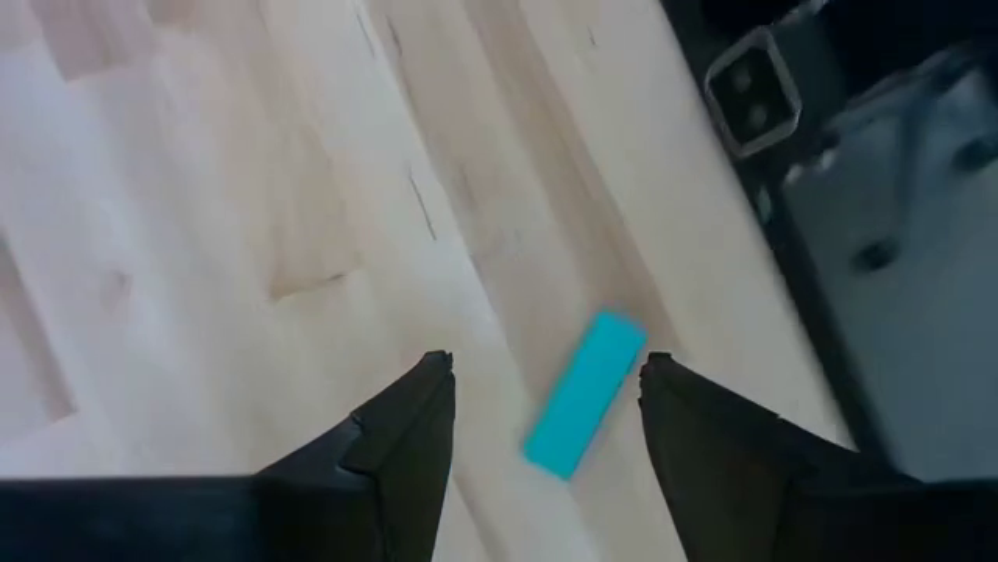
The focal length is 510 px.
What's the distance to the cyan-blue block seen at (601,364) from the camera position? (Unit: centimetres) 23.6 centimetres
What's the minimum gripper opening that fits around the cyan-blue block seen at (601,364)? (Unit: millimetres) 26 millimetres
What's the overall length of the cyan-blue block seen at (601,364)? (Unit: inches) 3.1 inches
